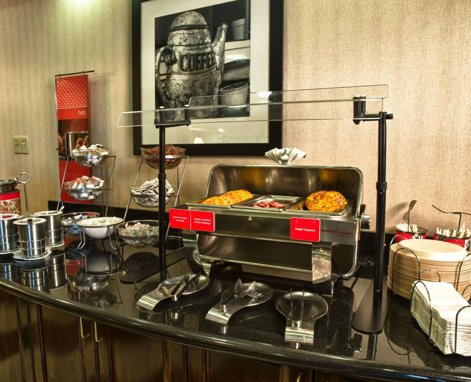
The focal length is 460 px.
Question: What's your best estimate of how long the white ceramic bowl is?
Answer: ~0.18 metres

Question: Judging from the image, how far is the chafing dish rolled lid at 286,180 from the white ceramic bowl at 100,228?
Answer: ~0.75 metres

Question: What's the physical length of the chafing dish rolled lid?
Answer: ~0.54 metres

